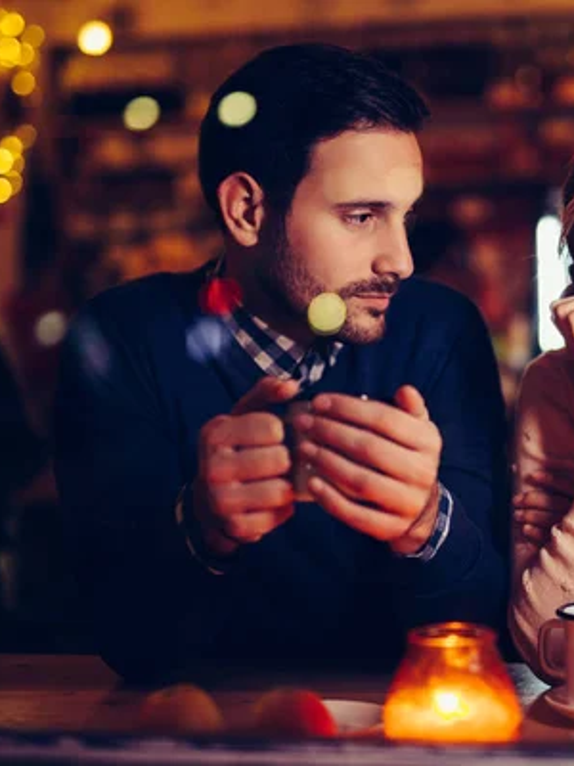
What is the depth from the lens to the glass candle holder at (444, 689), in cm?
103.4
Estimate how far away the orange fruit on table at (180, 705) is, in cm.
111.5
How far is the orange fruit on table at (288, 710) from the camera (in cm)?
105.1
